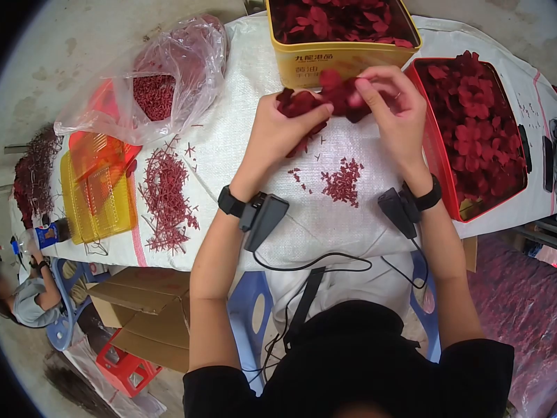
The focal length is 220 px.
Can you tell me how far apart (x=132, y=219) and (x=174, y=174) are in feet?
0.445

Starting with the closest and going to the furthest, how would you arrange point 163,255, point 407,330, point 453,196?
point 453,196 → point 163,255 → point 407,330

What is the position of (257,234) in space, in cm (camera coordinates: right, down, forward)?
(-2.4, 2.9, 24.5)

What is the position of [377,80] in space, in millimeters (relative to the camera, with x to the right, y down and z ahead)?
(101, -138, 179)

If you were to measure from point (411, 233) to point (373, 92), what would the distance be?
7.29 inches

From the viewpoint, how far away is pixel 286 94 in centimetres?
21.4

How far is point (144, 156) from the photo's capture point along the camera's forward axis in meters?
0.334

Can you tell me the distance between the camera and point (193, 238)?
0.342 m

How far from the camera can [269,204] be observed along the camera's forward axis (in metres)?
0.238

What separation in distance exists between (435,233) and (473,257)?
52.7 cm

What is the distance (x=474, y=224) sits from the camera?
10.70 inches

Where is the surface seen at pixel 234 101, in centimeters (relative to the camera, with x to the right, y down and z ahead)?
(-7.1, -16.6, 30.0)

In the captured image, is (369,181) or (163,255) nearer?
(369,181)

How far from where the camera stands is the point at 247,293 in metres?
0.435

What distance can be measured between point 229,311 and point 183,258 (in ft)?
0.450

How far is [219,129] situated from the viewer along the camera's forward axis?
0.312 m

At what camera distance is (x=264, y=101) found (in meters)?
0.230

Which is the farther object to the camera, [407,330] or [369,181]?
[407,330]

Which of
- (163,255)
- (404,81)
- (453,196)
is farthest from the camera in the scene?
(163,255)

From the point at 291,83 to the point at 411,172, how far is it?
0.201 metres

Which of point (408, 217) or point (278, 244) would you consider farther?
point (278, 244)

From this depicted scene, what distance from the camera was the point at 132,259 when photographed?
362 millimetres

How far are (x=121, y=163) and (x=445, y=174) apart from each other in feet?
1.822
